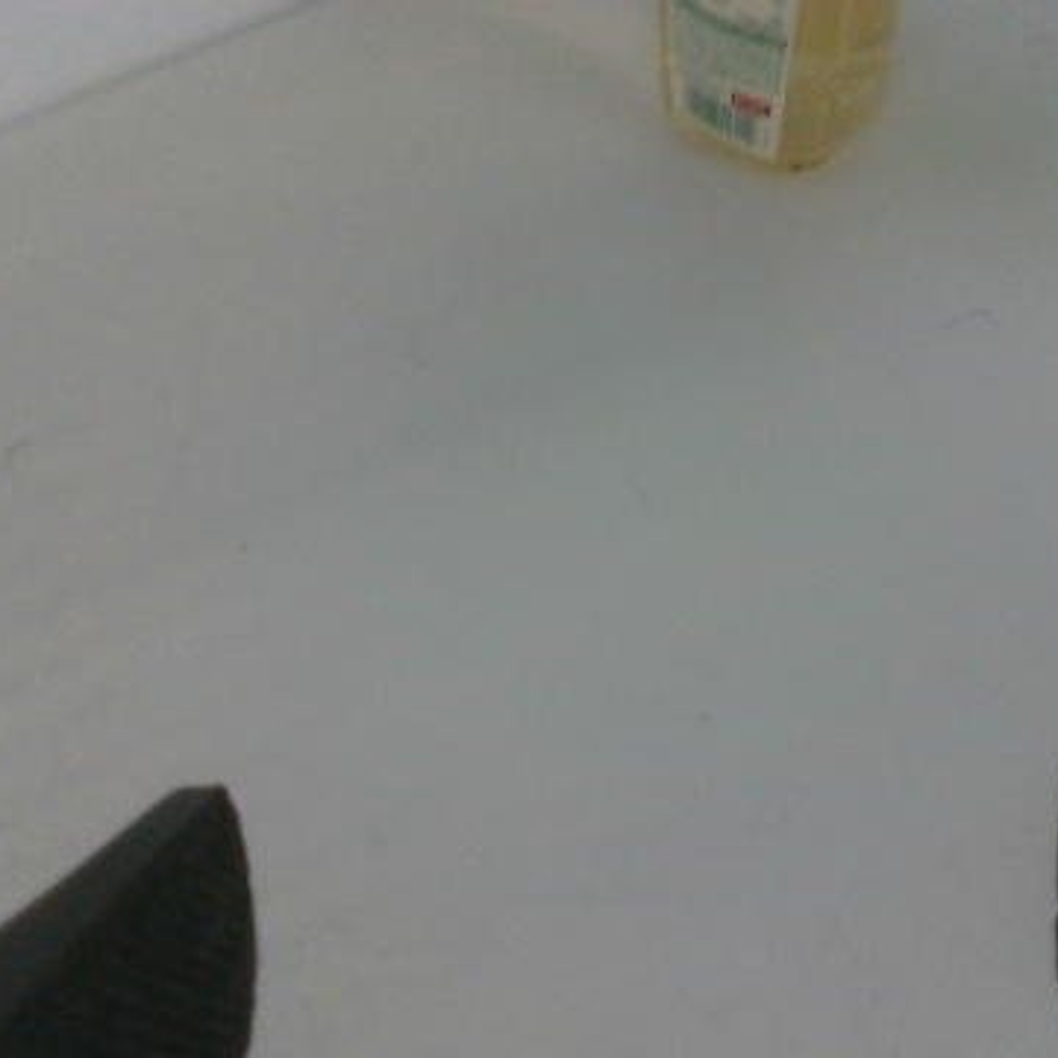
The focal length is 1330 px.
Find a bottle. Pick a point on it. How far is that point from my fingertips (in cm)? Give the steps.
Where the fingertips would meet: pixel (665, 874), depth ≈ 11.9 cm
Bottle: pixel (777, 63), depth ≈ 35.5 cm
Ahead = object depth - fingertip depth = 35.5 - 11.9 = 23.6 cm
Right of the fingertips ≈ 3.7 cm
Down from the fingertips ≈ -15.5 cm
Straight-line distance = sqrt(ahead^2 + right^2 + down^2) = sqrt(23.6^2 + 3.7^2 + (-15.5)^2) = 28.5 cm
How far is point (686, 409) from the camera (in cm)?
37.6
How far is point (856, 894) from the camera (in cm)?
30.9
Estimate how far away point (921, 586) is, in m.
0.345
